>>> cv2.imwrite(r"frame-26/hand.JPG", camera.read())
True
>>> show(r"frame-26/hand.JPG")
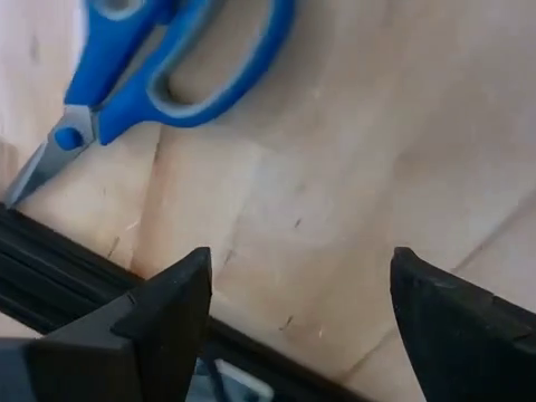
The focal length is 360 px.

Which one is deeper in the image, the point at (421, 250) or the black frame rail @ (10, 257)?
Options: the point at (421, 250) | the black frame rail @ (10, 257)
the black frame rail @ (10, 257)
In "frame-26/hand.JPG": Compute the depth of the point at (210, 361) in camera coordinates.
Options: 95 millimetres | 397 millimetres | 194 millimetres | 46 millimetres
194 millimetres
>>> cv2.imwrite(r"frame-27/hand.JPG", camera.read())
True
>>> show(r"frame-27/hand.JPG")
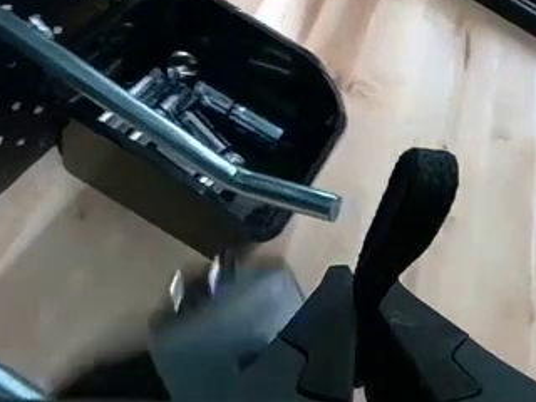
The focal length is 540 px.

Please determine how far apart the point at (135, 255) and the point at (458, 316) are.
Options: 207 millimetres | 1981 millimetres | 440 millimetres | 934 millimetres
207 millimetres
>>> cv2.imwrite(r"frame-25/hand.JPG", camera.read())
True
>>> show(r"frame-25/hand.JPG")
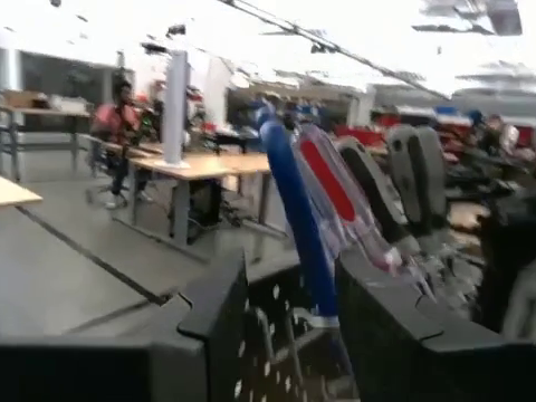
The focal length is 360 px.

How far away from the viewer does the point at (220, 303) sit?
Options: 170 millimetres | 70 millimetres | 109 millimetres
70 millimetres
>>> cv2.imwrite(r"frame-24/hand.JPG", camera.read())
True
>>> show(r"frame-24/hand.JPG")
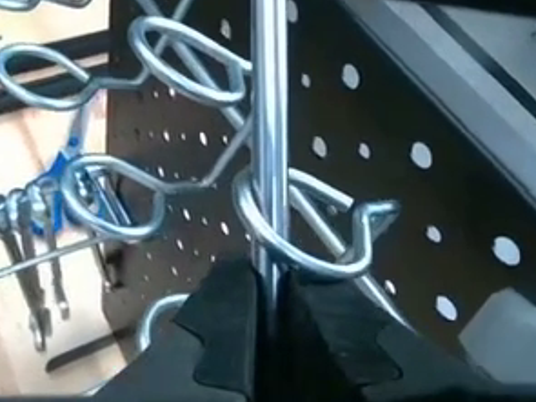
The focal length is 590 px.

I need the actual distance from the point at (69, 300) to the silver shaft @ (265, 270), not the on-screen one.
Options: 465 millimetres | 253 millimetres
465 millimetres
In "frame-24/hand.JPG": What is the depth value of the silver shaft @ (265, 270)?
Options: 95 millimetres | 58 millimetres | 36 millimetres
95 millimetres
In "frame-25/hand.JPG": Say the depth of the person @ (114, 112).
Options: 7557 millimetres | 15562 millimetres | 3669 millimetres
3669 millimetres
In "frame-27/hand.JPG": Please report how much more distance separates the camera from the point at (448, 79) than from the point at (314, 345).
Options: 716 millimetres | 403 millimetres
403 millimetres
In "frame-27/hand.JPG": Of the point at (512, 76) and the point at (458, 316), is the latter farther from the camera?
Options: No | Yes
No
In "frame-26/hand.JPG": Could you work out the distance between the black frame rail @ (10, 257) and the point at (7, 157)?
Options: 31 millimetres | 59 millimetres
59 millimetres
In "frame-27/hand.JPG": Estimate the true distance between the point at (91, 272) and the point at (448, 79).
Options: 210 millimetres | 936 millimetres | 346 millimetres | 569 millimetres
346 millimetres
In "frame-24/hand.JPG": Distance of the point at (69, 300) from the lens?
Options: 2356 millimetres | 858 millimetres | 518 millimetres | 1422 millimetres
518 millimetres
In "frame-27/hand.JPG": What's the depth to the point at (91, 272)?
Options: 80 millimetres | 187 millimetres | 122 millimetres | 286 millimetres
286 millimetres
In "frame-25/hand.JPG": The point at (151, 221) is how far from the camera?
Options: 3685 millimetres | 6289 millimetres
3685 millimetres
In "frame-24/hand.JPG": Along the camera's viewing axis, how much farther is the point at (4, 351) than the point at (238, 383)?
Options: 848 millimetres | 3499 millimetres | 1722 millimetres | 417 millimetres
417 millimetres
